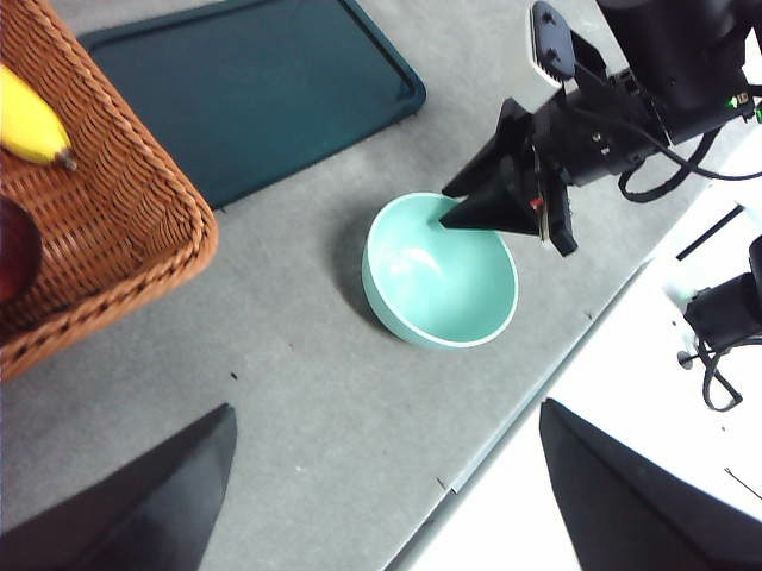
**how far the bowl at (441, 286) from gripper fingers**
Roughly 322 mm

**how far the banana at (32, 133) from gripper fingers**
Roughly 303 mm

**how far the brown wicker basket at (127, 228) from gripper fingers**
Roughly 286 mm

